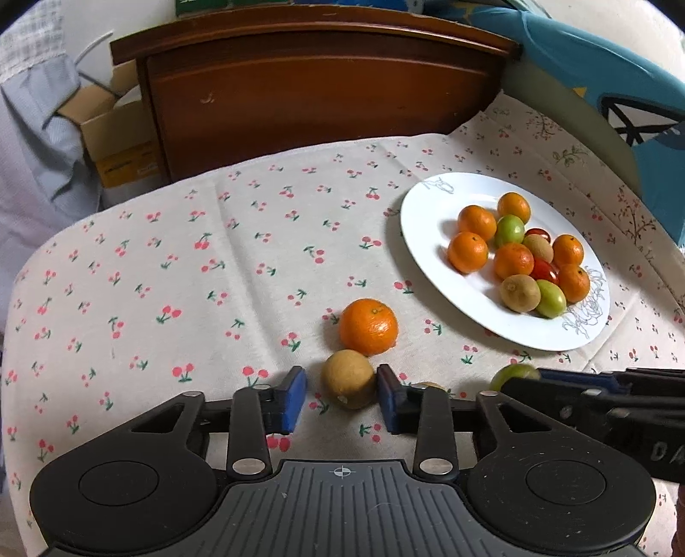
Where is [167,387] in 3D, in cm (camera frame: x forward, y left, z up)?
(15.7, 10.1, -5.2)

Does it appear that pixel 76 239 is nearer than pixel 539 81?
Yes

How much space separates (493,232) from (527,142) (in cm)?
19.6

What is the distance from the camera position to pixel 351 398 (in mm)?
149

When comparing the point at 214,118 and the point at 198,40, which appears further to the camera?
the point at 214,118

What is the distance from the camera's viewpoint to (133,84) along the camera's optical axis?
1.546 feet

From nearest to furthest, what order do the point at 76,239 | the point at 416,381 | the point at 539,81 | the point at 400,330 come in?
the point at 416,381
the point at 400,330
the point at 76,239
the point at 539,81

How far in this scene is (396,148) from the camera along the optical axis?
335 mm

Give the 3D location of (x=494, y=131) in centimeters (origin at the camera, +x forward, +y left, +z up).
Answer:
(34.7, -19.9, 21.7)

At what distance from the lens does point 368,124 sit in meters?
0.359

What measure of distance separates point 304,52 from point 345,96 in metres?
0.076

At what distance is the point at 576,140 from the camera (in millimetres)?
263

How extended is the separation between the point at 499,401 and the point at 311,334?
12.1 centimetres

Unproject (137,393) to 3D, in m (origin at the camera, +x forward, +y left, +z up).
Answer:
(0.152, 0.120, -0.057)

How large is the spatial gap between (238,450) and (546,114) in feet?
1.487

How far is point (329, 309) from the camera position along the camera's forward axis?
199 mm

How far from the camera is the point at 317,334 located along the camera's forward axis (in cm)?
18.8

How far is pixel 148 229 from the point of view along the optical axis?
0.762 ft

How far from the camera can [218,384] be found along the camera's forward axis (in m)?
0.162

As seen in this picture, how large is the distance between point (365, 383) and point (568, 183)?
0.334 meters

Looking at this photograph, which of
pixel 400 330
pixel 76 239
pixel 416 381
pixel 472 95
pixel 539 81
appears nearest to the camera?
pixel 416 381

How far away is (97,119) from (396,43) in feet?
1.385

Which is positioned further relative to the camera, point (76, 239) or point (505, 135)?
point (505, 135)
